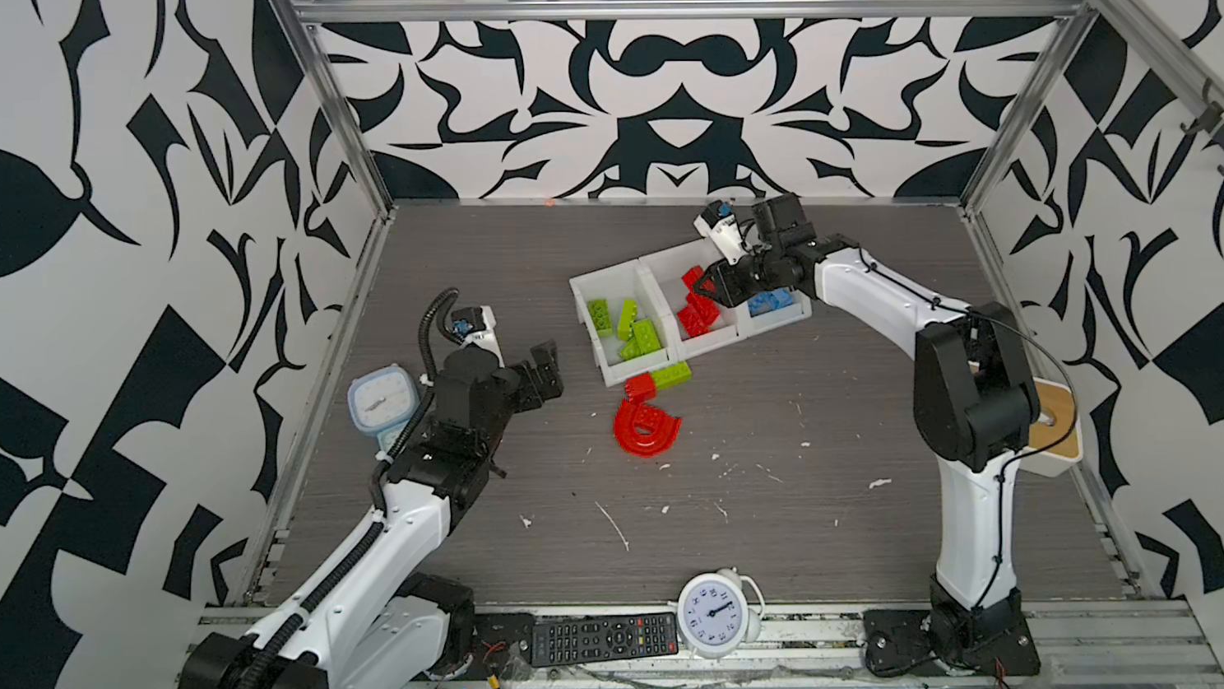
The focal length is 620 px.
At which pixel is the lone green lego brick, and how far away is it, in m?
(599, 308), 1.044 m
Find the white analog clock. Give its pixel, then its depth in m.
(719, 612), 0.756 m
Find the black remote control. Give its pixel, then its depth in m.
(554, 640), 0.742 m
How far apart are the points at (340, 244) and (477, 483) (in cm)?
70.1
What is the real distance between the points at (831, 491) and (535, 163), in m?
0.776
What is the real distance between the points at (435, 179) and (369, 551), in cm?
86.8
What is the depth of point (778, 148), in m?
1.203
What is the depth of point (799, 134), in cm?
118.4
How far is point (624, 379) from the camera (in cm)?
95.5
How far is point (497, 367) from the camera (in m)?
0.649
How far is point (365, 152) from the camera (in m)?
1.177
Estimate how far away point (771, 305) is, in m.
1.040
